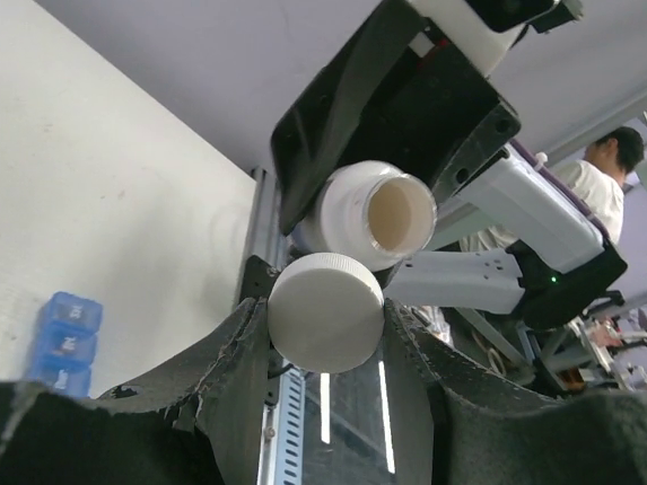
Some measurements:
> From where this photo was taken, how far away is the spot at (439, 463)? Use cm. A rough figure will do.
7
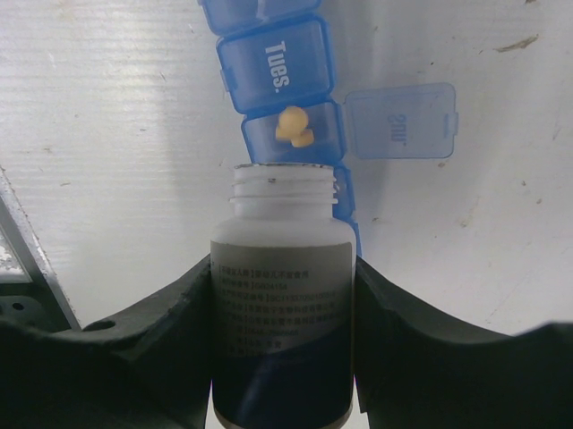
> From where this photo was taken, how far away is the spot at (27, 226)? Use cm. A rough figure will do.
18
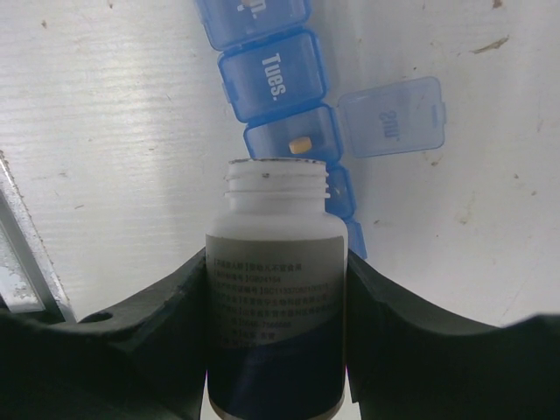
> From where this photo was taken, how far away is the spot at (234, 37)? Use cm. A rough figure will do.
12
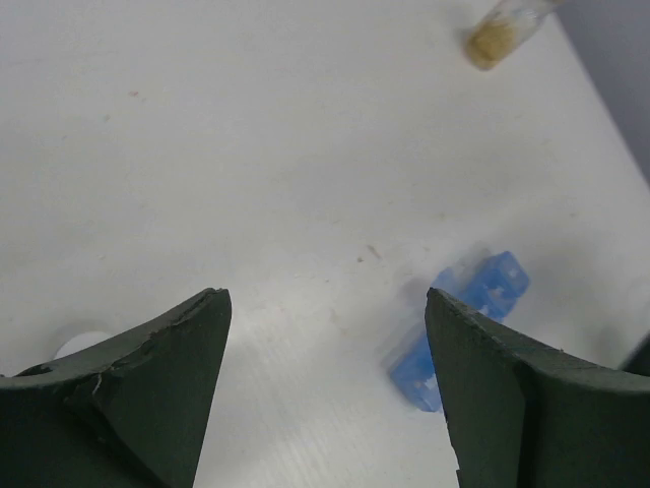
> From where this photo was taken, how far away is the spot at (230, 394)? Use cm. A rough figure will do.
26
